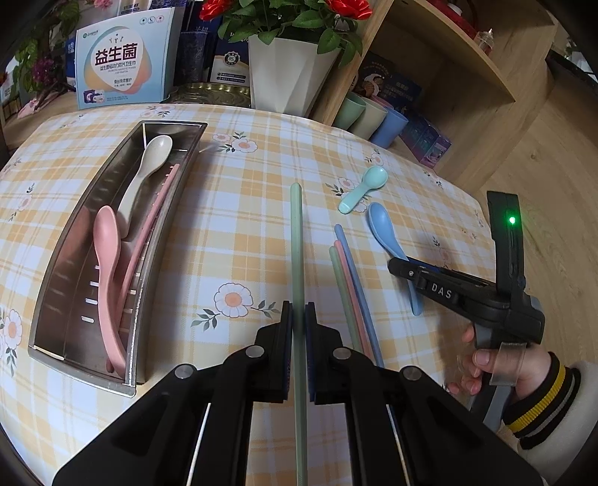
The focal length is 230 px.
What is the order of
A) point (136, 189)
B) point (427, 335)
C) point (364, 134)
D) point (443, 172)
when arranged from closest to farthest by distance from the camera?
point (136, 189) < point (427, 335) < point (364, 134) < point (443, 172)

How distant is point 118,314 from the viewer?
0.432ft

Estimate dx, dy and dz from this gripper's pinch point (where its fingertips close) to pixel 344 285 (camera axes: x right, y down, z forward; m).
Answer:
(0.046, 0.001, 0.087)

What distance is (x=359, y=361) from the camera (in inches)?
2.96

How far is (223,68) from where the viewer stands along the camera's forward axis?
0.470m

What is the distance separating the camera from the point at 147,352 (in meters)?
0.128

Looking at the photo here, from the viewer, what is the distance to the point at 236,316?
0.170m

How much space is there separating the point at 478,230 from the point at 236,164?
56.0cm

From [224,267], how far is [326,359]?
135 mm

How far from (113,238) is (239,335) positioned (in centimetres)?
13.3

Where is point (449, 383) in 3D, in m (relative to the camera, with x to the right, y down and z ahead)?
(0.175, 0.155, 0.188)

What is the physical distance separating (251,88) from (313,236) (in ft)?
1.138

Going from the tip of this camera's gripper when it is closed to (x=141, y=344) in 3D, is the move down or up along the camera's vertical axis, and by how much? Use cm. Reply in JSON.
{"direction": "down", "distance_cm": 2.7}

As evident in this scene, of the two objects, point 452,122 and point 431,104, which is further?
point 431,104

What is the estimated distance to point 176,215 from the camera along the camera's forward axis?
203mm

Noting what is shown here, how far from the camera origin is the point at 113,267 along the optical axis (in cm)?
13.7

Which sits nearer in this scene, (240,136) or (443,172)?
(240,136)

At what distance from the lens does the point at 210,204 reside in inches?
8.81

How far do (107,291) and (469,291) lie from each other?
0.264 meters

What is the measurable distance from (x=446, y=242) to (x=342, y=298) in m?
0.257

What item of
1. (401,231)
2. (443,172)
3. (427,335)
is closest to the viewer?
(427,335)

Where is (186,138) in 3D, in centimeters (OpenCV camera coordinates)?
(-14.1, -14.1, 24.5)

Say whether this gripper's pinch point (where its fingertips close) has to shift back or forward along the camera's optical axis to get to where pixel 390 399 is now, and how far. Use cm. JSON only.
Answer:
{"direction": "back", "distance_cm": 6.7}

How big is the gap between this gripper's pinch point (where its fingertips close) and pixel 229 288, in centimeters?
7.6

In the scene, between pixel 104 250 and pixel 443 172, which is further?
pixel 443 172

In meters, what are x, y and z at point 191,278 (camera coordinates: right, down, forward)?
(-0.088, 0.025, 0.174)

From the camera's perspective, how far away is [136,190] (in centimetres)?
18.0
